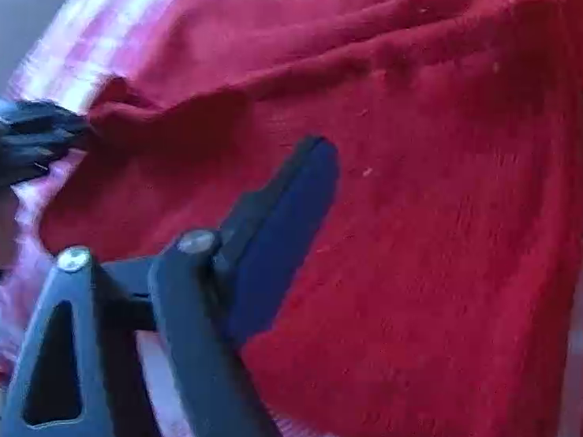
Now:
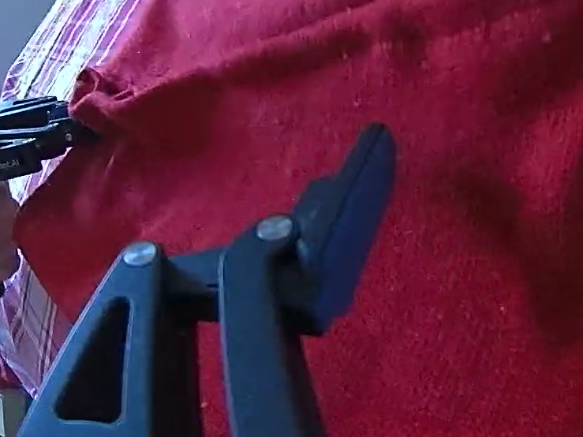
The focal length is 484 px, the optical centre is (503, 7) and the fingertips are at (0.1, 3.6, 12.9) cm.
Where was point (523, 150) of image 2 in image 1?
[482, 160]
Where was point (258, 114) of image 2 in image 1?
[278, 126]
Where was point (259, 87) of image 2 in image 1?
[280, 103]
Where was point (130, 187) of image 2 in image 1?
[149, 189]
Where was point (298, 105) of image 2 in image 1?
[312, 119]
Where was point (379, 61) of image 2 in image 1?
[378, 84]
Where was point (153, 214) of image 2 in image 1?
[170, 213]
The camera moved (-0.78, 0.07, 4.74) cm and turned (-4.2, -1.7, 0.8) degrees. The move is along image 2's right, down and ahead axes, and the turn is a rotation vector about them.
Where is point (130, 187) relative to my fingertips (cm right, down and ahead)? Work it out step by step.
Same point in image 1: (149, 189)
Lens distortion: too large to triangulate
Estimated depth ≈ 16.3 cm
Right of the camera ≈ -17.4 cm
Down from the camera ≈ 8.4 cm
Offset = (right, down, depth) − fingertips = (-17.4, 8.4, 16.3) − (0.1, 3.6, 12.9) = (-17.5, 4.8, 3.4) cm
Between the fingers? no
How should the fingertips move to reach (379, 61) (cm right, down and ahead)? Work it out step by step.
Same point in image 1: (378, 84)
Lens distortion: too large to triangulate
Estimated depth ≈ 13.7 cm
Right of the camera = (x − centre x) × depth / focal length = (379 − 503) × 13.7 / 484 = -3.5 cm
Down from the camera = (y − centre y) × depth / focal length = (61 − 7) × 13.7 / 484 = 1.5 cm
Offset = (right, down, depth) − fingertips = (-3.5, 1.5, 13.7) − (0.1, 3.6, 12.9) = (-3.6, -2.1, 0.8) cm
Between the fingers? no
